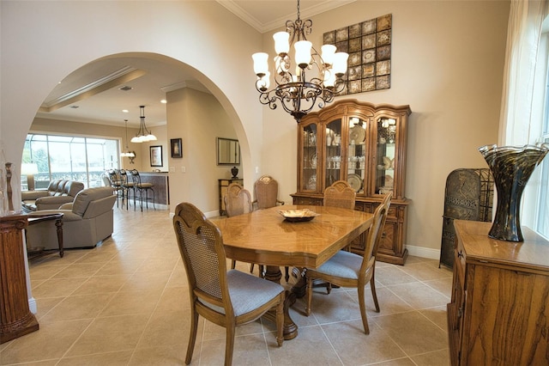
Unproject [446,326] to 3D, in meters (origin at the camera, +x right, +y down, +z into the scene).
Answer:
(1.32, 1.11, 1.92)

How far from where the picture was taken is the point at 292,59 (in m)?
4.06

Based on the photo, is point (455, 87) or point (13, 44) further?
point (455, 87)

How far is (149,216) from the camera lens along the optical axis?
5.91 meters

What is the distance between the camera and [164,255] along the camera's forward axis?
341 cm

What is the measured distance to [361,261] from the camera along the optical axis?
2.05 metres

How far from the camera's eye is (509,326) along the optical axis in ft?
3.80

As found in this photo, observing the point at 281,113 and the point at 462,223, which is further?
the point at 281,113

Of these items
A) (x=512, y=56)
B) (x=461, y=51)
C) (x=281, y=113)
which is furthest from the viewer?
(x=281, y=113)

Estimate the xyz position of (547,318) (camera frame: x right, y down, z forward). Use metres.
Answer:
(1.20, 0.60, 1.10)

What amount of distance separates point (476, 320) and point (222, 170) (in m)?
5.53

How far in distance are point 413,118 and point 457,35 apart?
102 cm

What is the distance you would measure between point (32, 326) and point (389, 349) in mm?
2611

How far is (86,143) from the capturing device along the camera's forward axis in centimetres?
909

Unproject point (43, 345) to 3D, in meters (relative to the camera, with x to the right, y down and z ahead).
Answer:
(-1.61, 1.13, 1.73)

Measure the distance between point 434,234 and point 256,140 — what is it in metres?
3.01

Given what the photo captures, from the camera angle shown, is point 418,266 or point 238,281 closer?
point 238,281

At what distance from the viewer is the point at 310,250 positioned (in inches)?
56.1

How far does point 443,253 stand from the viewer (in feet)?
9.71

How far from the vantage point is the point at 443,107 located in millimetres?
3064

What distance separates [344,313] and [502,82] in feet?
9.86

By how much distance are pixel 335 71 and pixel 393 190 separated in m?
1.80

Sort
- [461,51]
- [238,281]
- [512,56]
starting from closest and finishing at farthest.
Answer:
1. [238,281]
2. [512,56]
3. [461,51]
